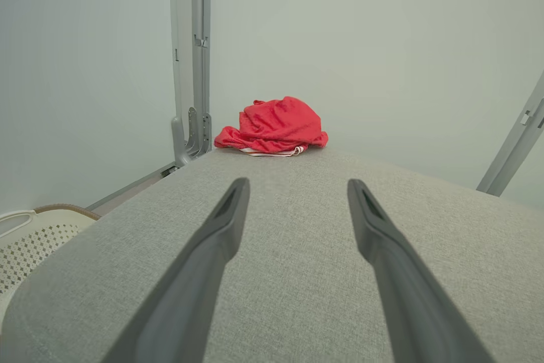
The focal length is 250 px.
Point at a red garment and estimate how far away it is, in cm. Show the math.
Location: (279, 122)
Endpoints: (222, 131), (320, 120)
Size in the image = sqrt((320 - 222)**2 + (131 - 120)**2) = 99 px
Physical size ~ 18.9 cm
Depth = focal length * physical size / size in the image = 250 * 18.9 / 99 = 47.7 cm
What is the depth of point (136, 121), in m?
0.711
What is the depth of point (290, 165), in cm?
42.7
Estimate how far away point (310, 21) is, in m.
0.706
